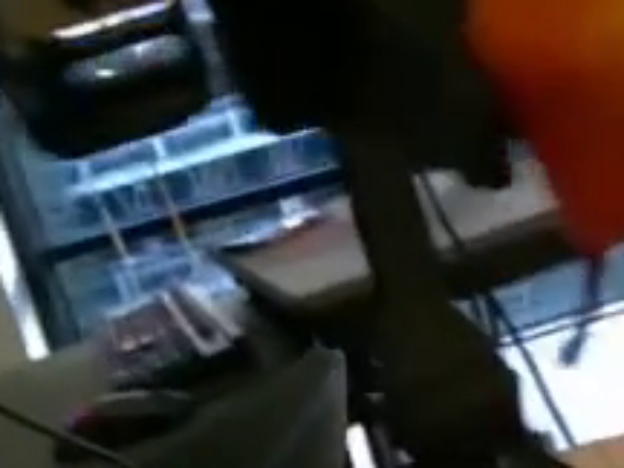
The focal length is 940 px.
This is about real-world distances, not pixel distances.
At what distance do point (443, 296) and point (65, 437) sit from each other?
50.3 cm

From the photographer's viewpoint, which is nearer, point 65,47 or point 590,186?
point 590,186

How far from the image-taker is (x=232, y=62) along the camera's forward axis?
0.512ft

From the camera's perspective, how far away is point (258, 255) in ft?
3.94

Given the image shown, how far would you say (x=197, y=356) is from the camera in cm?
100.6

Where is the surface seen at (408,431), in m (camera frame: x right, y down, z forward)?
(0.058, 0.116, 0.547)

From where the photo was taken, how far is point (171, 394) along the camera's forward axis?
0.91m

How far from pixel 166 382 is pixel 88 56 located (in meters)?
0.84

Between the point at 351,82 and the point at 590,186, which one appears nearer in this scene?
the point at 590,186

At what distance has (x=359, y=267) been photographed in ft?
3.12

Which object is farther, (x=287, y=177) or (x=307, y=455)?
(x=287, y=177)

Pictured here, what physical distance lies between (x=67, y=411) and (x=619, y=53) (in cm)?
97.9

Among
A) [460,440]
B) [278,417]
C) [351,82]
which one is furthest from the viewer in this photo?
[460,440]

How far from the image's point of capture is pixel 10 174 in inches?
144.25

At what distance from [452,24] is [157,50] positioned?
0.290 ft

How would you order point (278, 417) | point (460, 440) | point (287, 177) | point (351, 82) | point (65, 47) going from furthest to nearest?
point (287, 177) → point (460, 440) → point (65, 47) → point (351, 82) → point (278, 417)

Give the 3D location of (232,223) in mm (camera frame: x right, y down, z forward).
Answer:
(-292, -42, 3728)

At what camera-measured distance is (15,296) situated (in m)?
3.49

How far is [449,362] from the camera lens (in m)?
0.55

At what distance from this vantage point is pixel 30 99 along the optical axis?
0.17 meters

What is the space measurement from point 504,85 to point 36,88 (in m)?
0.11

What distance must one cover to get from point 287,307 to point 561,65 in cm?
85.8

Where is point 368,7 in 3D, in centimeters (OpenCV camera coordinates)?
(0.7, -2.8, 11.4)
